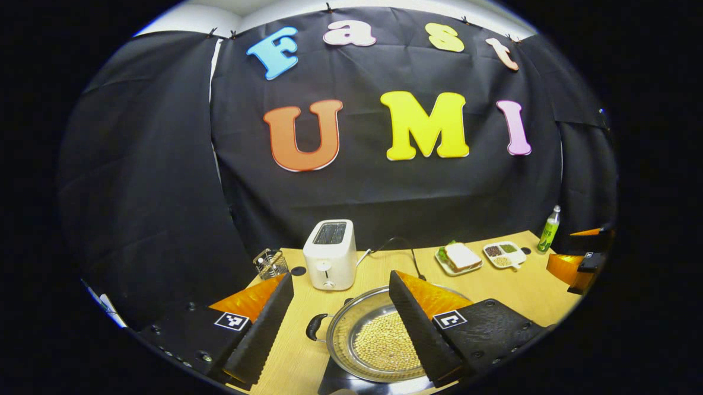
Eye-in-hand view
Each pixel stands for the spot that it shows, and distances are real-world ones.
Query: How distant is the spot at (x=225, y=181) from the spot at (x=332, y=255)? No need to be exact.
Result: 59 cm
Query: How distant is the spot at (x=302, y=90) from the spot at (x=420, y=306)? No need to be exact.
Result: 79 cm
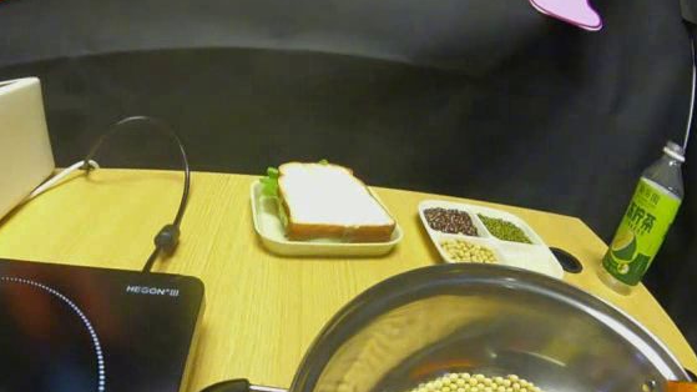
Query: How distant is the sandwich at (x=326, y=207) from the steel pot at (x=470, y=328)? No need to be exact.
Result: 18 cm
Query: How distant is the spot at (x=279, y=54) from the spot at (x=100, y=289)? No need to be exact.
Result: 45 cm
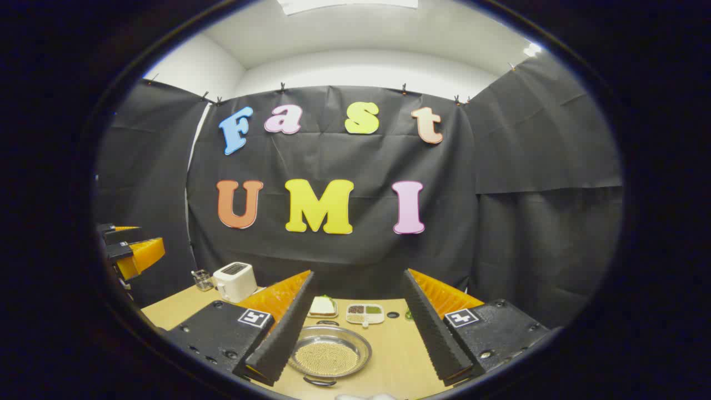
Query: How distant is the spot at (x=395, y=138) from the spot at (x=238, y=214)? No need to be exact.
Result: 99 cm
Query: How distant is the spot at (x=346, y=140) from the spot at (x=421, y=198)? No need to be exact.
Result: 54 cm
